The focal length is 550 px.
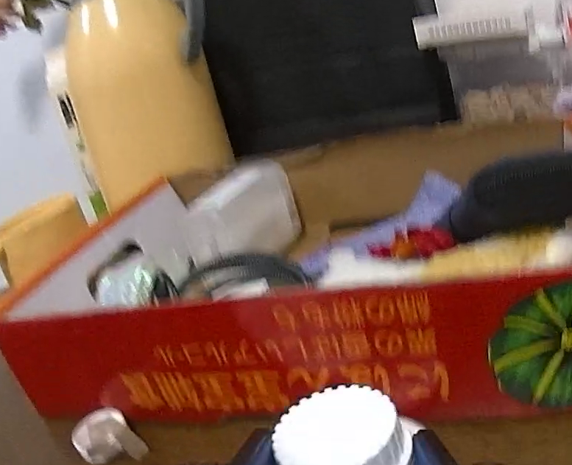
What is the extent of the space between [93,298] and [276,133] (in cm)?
31.1

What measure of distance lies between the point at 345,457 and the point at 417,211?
0.971ft

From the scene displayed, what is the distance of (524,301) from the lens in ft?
0.562

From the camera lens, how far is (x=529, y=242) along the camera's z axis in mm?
223

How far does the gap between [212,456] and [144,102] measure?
1.123 ft

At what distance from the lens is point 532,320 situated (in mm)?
174

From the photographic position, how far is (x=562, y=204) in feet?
0.705

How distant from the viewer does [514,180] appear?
216 mm

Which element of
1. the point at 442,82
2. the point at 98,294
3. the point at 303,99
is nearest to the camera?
the point at 98,294

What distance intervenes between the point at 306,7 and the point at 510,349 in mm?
441

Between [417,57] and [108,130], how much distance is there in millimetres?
293

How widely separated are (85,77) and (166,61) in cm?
7.8

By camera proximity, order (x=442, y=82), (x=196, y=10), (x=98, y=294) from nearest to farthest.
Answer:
1. (x=98, y=294)
2. (x=196, y=10)
3. (x=442, y=82)

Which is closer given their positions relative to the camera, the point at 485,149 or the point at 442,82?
the point at 485,149

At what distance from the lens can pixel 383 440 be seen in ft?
0.388

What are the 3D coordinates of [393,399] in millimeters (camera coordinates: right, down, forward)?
(42, 66, 208)

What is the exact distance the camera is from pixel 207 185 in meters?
0.452

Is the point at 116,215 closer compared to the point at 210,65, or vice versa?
the point at 116,215

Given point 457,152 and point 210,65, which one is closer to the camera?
point 457,152

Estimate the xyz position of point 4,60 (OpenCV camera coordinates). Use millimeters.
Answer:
(-501, -319, 852)

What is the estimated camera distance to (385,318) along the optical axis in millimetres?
191

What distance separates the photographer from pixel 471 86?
0.487 m

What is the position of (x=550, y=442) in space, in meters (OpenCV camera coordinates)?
(0.100, 0.078, 0.180)
